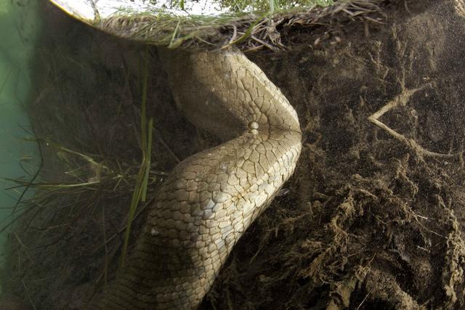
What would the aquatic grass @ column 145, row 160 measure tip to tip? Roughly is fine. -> 14 inches.
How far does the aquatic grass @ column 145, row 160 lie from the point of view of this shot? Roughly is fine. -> 23 inches.
